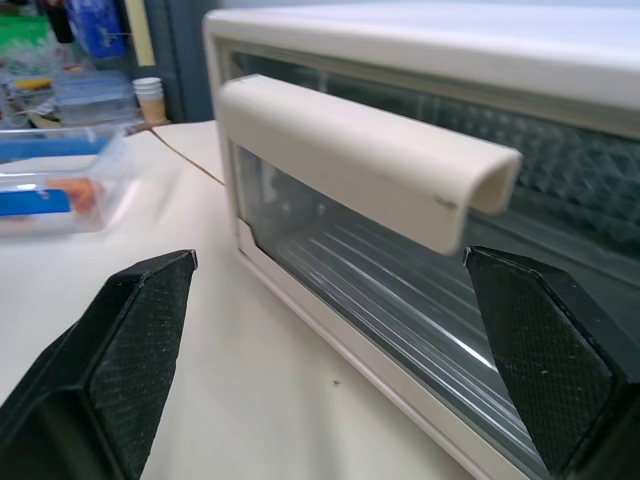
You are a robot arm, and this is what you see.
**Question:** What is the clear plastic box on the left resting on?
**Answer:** The clear plastic box is resting on a white tabletop.

**Question:** Estimate, in the real 3D scene, the distance from the point at <181, 196> to the point at <604, 63>. Measure in cm. Digits only.
**Answer:** 41.7

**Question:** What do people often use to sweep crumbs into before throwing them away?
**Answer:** A dustpan

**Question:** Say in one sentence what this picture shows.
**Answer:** A gripper with black fingers is facing the handle of a white appliance that looks like a toaster oven.

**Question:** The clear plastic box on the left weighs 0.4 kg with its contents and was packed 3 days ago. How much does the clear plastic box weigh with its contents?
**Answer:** It weighs 0.4 kg with its contents.

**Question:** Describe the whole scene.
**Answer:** A white appliance with a glass door and a wide white handle stands on a white table, with two black gripper fingers in front of it. On the left is a clear plastic box with blue strips and something orange inside. Paper cups and other clutter are blurred in the background.

